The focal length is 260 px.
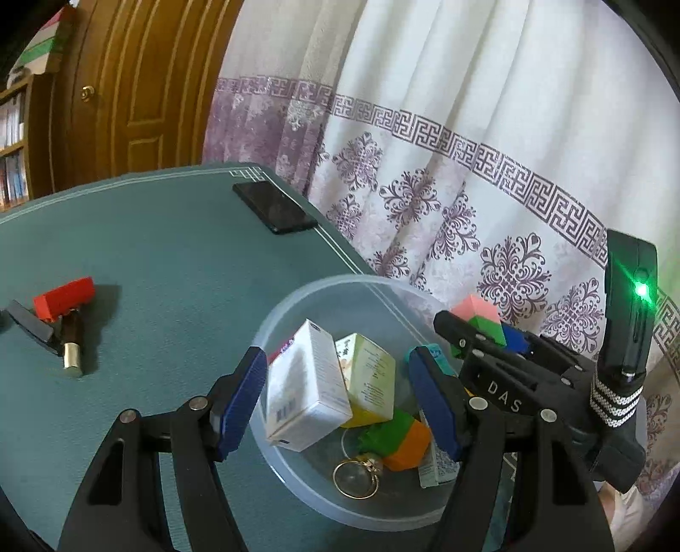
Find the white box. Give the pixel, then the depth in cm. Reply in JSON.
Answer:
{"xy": [304, 392], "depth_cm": 13.1}

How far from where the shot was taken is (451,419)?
6.8 cm

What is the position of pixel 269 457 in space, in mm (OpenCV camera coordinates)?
(-39, 101, 124)

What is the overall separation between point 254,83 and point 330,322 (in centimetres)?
55.8

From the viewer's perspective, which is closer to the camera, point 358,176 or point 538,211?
point 538,211

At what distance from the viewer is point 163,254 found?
25.5 cm

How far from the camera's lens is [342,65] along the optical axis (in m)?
0.403

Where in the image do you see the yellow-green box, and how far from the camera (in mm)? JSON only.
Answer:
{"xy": [369, 387], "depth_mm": 154}

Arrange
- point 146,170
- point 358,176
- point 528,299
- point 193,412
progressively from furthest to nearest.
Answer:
point 146,170
point 358,176
point 528,299
point 193,412

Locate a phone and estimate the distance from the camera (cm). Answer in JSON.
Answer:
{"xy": [274, 207], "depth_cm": 38.8}

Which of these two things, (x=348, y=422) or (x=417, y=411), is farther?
(x=417, y=411)

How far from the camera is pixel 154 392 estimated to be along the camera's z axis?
0.490ft

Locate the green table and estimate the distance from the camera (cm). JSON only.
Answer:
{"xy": [161, 263], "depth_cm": 24.4}

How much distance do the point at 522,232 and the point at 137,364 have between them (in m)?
0.438

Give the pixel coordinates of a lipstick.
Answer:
(72, 344)

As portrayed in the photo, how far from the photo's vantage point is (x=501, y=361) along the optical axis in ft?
0.363

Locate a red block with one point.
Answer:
(63,297)

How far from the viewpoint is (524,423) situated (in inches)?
2.42

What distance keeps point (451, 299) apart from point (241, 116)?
2.060 feet

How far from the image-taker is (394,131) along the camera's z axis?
1.200ft

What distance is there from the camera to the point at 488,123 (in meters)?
0.313

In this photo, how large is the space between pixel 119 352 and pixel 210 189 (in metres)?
0.329

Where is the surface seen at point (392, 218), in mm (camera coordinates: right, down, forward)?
(100, -115, 443)
